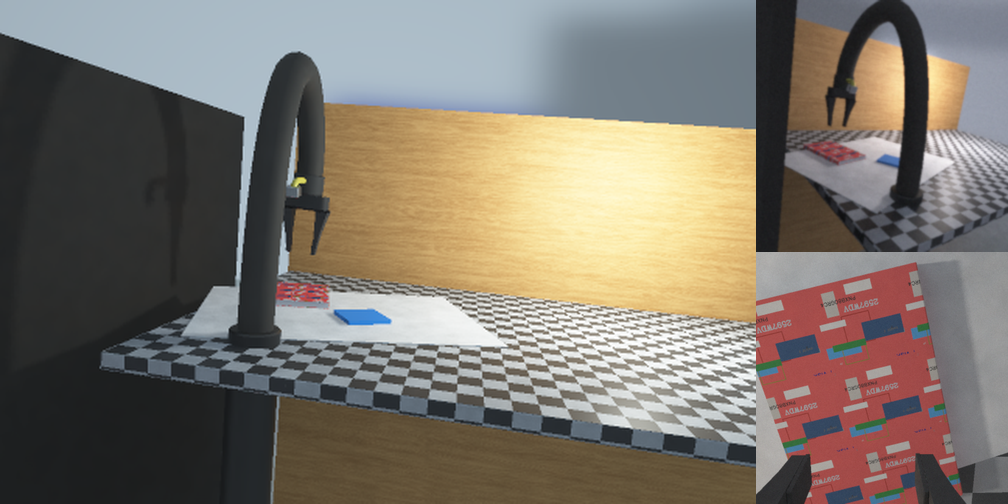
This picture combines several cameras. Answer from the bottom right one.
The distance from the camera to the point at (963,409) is 258 mm.
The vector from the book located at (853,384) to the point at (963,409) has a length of 101 mm.
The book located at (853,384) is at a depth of 233 mm.
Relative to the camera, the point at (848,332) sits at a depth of 223 mm.
